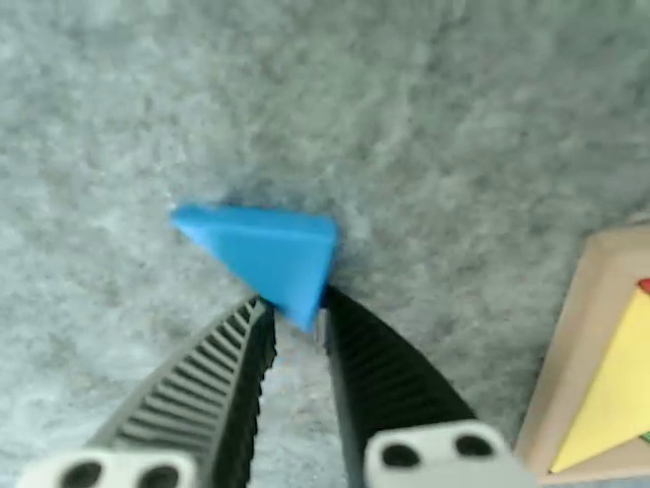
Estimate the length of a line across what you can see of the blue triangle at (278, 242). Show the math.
Physical span ≈ 2.1 cm
Edge pixels: (246, 282), (304, 212)
Span in pixels = √((304 − 246)² + (282 − 212)²) = 91 px
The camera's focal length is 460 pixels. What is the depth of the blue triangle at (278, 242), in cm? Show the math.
Distance from the camera = focal length × physical span ÷ span in pixels = 460 × 2.1 ÷ 91 = 10.6 cm
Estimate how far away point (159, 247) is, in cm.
10.4
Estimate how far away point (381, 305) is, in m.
0.119
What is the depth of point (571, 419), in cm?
14.3
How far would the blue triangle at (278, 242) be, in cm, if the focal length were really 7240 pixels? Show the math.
Distance from the camera = focal length × physical span ÷ span in pixels = 7240 × 2.1 ÷ 91 = 167.1 cm
